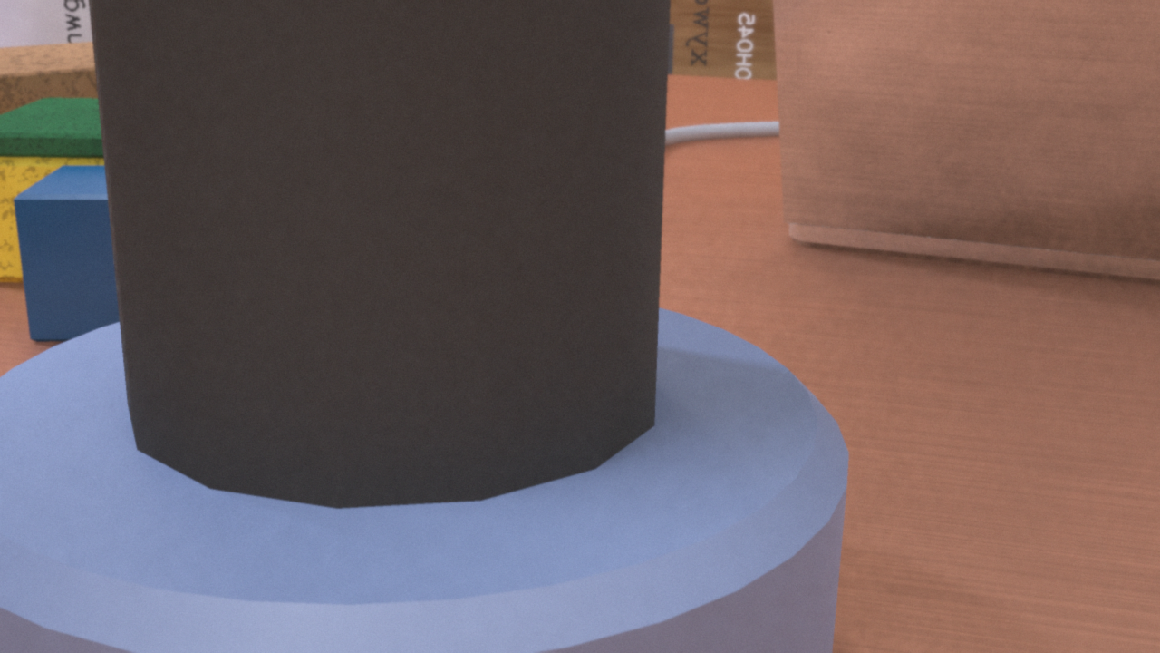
Question: how far away is the spot at (431,209) from the spot at (404,377)
(Unit: mm) Use a full sentence.
Answer: The vector from the spot at (404,377) to the spot at (431,209) has a length of 17 millimeters.

Question: Estimate depth: the spot at (125,250). (Unit: mm) Use a full sentence.
Answer: Measured from the camera, the spot at (125,250) is 136 millimeters away.

Question: Need depth of the spot at (1029,437) from the camera. (Unit: mm) Use a full sentence.
Answer: From the viewpoint of this photo, the spot at (1029,437) is 243 millimeters away.

Question: How far is the spot at (832,65) from me, looking through this camera in mm? Use a full sentence.
Answer: The spot at (832,65) lies at roughly 332 millimeters from the camera.

Question: Which is more close to camera, the spot at (1144,226) or the spot at (431,209)? Use a full sentence.
Answer: When the spot at (1144,226) and the spot at (431,209) are compared by distance to the camera, the closer is the spot at (431,209).

Question: The spot at (407,11) is how far from the camera in mm? Use a full sentence.
Answer: The distance from the camera to the spot at (407,11) is 117 millimeters.

Question: Need depth of the spot at (404,377) from the camera. (Unit: mm) Use a full sentence.
Answer: The spot at (404,377) sits 128 millimeters from the camera.

Question: Taking depth into account, what's the distance between the spot at (407,11) and the spot at (125,250) in mm? Use a full sentence.
Answer: The estimated distance from the spot at (125,250) to the spot at (407,11) is 42 millimeters.

